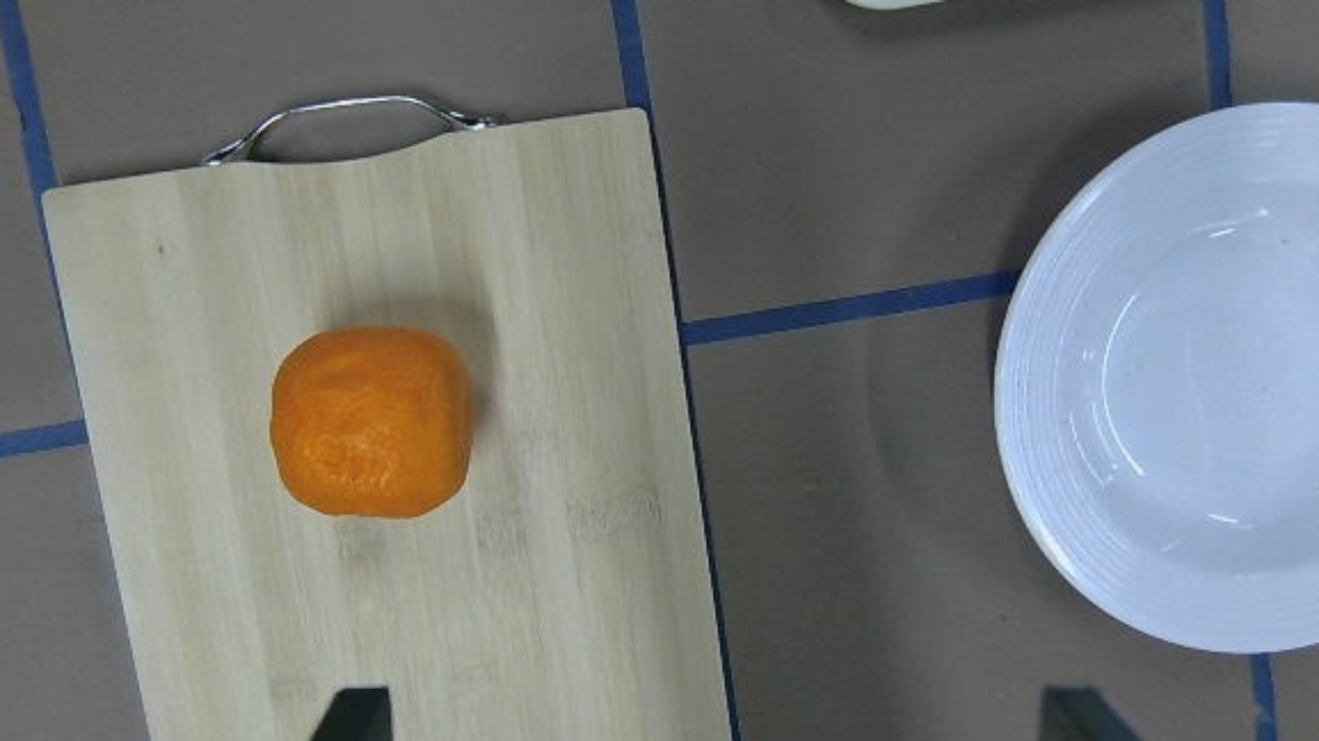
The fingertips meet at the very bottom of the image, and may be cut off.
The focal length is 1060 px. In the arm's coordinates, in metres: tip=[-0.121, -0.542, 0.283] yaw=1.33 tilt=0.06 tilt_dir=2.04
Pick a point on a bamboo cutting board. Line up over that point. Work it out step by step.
Bamboo cutting board: at (536, 618)
Spot straight below the gripper: (632, 423)
Error right in the image ≈ -0.043 m
Error up in the image ≈ -0.083 m
Image right, in the arm's axes = (cos(yaw), sin(yaw)) = (cos(1.33), sin(1.33)) = (0.238, 0.971)
Image up, in the arm's axes = (-sin(yaw), cos(yaw)) = (-0.971, 0.238)
Move = error right · image right + error up · image up = -0.043 · (0.238, 0.971) + (-0.083) · (-0.971, 0.238) = (0.070, -0.062) m
Goal = tip + move = (-0.121, -0.542) + (0.070, -0.062) = (-0.051, -0.604) m
Length of the move = √(0.070² + (-0.062)²) = 0.094 m
Lined up before the move (within 0.02 m)? 0.094 ≥ 0.02, so no
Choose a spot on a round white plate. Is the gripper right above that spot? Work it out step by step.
Round white plate: at (1176, 355)
Spot straight below the gripper: (632, 423)
Error right in the image ≈ 0.231 m
Error up in the image ≈ 0.022 m
Image right, in the arm's axes = (cos(yaw), sin(yaw)) = (cos(1.33), sin(1.33)) = (0.238, 0.971)
Image up, in the arm's axes = (-sin(yaw), cos(yaw)) = (-0.971, 0.238)
Move = error right · image right + error up · image up = 0.231 · (0.238, 0.971) + 0.022 · (-0.971, 0.238) = (0.034, 0.230) m
Goal = tip + move = (-0.121, -0.542) + (0.034, 0.230) = (-0.087, -0.312) m
Length of the move = √(0.034² + 0.230²) = 0.232 m
Lined up (within 0.02 m)? 0.232 ≥ 0.02, so no
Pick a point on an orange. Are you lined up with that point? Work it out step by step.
Orange: at (373, 401)
Spot straight below the gripper: (632, 423)
Error right in the image ≈ -0.092 m
Error up in the image ≈ 0.021 m
Image right, in the arm's axes = (cos(yaw), sin(yaw)) = (cos(1.33), sin(1.33)) = (0.238, 0.971)
Image up, in the arm's axes = (-sin(yaw), cos(yaw)) = (-0.971, 0.238)
Move = error right · image right + error up · image up = -0.092 · (0.238, 0.971) + 0.021 · (-0.971, 0.238) = (-0.042, -0.084) m
Goal = tip + move = (-0.121, -0.542) + (-0.042, -0.084) = (-0.163, -0.626) m
Length of the move = √((-0.042)² + (-0.084)²) = 0.094 m
Lined up (within 0.02 m)? 0.094 ≥ 0.02, so no
